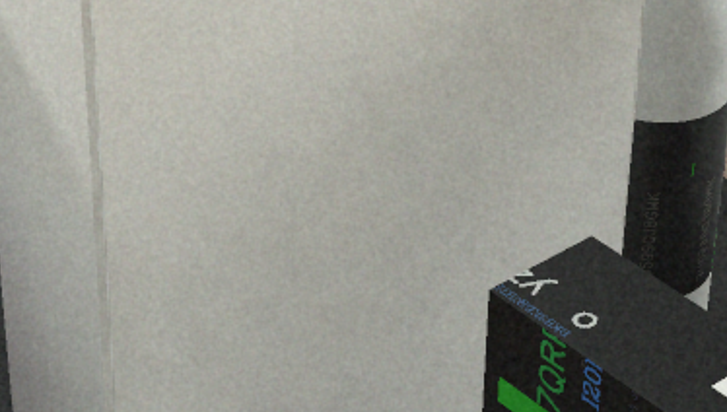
Operator: Now find how far point (426, 232) is from point (70, 179). I need it in cm.
Robot: 16.2 cm
Operator: What is the true 3D distance from point (197, 395) to point (232, 236)? I need it in cm.
Robot: 8.3 cm
Operator: Need depth of point (426, 232) from the camera. I need it in cm.
Robot: 109.0 cm
Operator: Distance of point (232, 236) from the lens? I need it in cm.
Robot: 104.3 cm
Operator: How far does point (292, 337) sit from point (55, 362)? I need it in cm.
Robot: 12.1 cm
Operator: Please report the distance between the lens and point (30, 238). I need it in cm.
Robot: 112.5 cm
Operator: What's the distance to point (55, 362) from the camera position? I need it in cm.
Robot: 113.8 cm
Operator: Tell me how far into the scene point (70, 179) sits, measured from the camera. I need it in cm.
Robot: 103.0 cm
